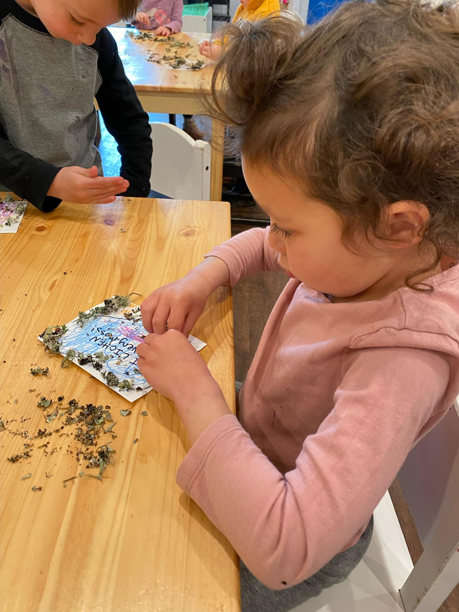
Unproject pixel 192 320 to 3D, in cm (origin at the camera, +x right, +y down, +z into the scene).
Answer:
(-6, 2, 67)

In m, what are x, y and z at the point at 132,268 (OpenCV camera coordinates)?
(-0.17, -0.07, 0.76)

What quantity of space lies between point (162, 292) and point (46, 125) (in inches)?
27.7

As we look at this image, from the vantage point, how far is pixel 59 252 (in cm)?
79

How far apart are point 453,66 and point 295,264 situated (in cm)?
24

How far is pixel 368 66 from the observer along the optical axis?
0.38m

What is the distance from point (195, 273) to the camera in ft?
2.33

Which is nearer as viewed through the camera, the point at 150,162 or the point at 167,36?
the point at 150,162

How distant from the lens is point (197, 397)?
0.50m

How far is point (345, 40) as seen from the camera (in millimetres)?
408

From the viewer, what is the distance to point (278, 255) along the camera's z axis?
31.3 inches

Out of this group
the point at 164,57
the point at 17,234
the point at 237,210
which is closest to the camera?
the point at 17,234

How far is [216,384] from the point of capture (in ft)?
1.73

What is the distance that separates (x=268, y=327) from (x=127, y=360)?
227 mm

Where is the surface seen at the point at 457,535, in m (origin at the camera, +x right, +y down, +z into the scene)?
(0.32, 0.32, 0.59)

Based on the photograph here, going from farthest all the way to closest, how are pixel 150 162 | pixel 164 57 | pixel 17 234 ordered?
pixel 164 57 → pixel 150 162 → pixel 17 234

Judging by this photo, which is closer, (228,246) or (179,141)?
(228,246)

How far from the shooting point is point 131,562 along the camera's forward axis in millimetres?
387

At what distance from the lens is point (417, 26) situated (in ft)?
1.30

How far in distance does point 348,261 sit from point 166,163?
46.1 inches

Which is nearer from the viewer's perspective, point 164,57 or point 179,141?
point 179,141

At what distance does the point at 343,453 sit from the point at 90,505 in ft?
0.84

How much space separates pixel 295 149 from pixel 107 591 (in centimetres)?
45
